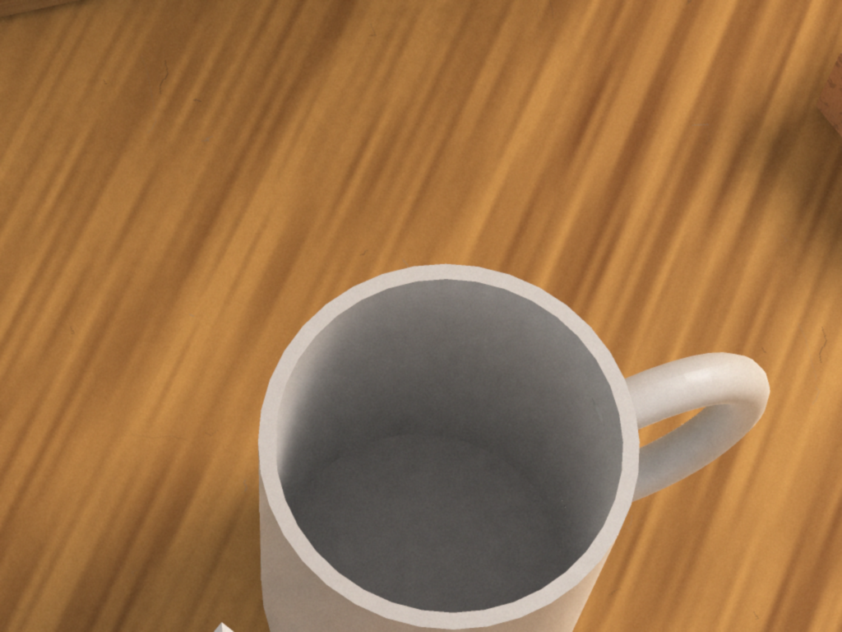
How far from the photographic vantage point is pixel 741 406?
0.494 meters

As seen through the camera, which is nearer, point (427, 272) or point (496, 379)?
point (427, 272)

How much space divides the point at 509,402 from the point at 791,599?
0.082 m

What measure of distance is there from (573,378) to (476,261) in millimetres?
97

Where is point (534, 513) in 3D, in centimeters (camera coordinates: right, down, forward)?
(2.5, 4.3, 55.1)

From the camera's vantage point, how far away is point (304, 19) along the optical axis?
59.4cm

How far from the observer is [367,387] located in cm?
51.6

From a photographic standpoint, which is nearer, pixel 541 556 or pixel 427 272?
pixel 427 272

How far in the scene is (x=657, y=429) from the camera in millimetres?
563

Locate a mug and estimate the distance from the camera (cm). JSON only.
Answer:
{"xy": [466, 455], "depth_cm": 55.4}

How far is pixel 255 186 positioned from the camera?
1.898 ft

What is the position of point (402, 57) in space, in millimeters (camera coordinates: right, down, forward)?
(-4, -61, 592)

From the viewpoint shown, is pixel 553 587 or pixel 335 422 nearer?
pixel 553 587

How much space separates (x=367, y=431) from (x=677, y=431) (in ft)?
0.221

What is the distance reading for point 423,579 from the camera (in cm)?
54.4

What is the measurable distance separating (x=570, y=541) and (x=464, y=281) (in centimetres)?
9.1

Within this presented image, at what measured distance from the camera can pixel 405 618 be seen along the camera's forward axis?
44.5 cm

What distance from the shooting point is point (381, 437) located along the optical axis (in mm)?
553
